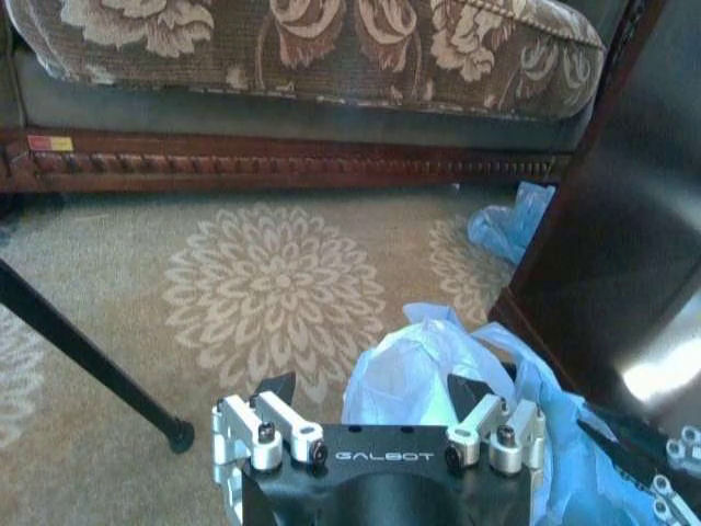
> Checking: how far is the garbage bag located at [422, 367] from my camera right now? In mm, please. No need to be exact. Leave out the unit. Don't guess: give "none" if it isn't shown.
252
> Depth check: which is nearer the camera, the point at [533, 287] or the point at [611, 266]?
point at [611, 266]
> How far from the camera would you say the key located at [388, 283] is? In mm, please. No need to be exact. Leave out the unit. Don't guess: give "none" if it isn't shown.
none
> how far away is the point at [264, 153] from the point at [62, 459]
In mm, please. No need to be exact. Leave out the unit.
515
